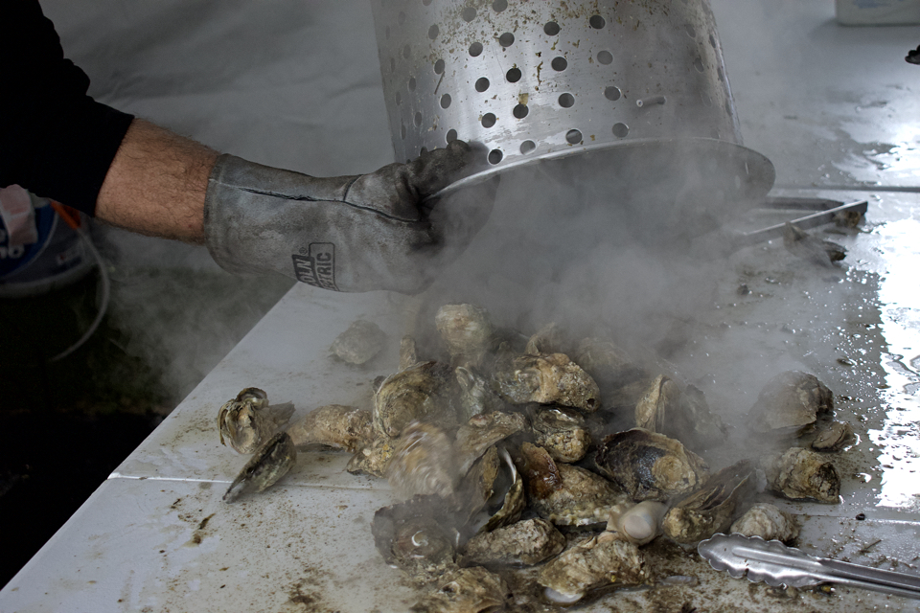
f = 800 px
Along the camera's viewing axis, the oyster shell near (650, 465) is 602 mm out.
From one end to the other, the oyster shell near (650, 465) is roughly 84 mm.
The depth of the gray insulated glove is 731 mm.
